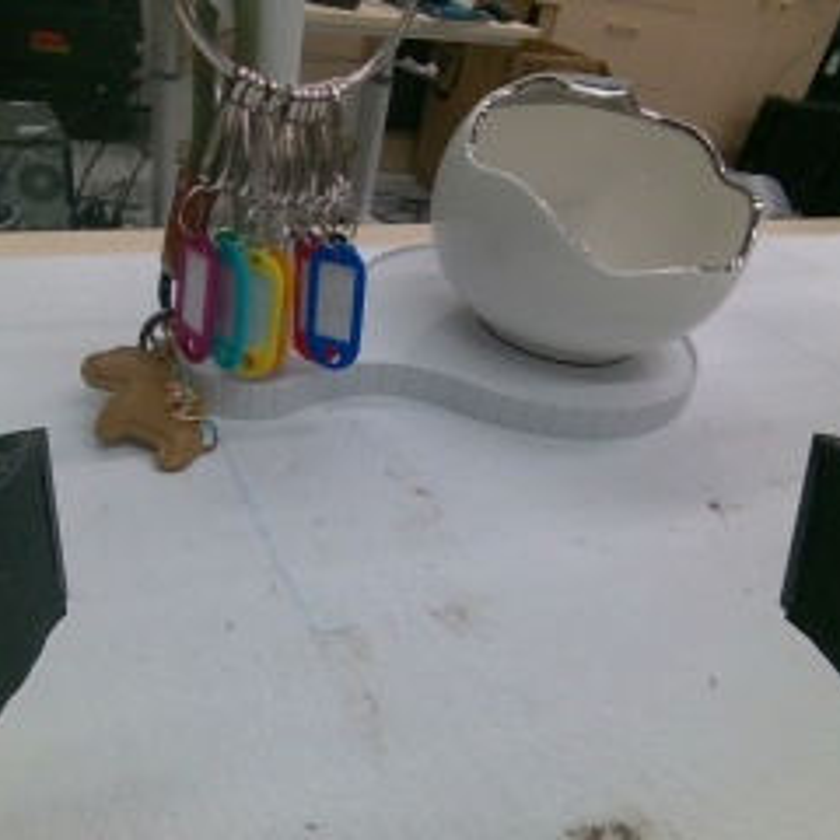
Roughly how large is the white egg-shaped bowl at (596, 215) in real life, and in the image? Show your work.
True size ~ 12.5 cm
Edges: (456, 138), (715, 311)
Size in the image = sqrt((715 - 456)**2 + (311 - 138)**2) = 311 px
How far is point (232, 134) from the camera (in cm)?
24.4
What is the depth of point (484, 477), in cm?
28.1
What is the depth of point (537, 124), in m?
0.345
